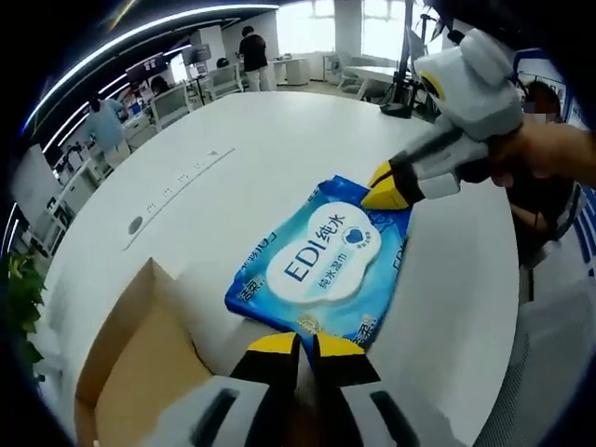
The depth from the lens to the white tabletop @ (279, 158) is 31.2 centimeters.
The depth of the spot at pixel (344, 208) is 18.5 centimeters.
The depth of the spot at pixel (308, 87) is 308.8 centimeters.
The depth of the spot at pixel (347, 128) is 37.7 centimeters.
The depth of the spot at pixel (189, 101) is 148.1 centimeters.
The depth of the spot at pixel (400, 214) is 17.1 centimeters.
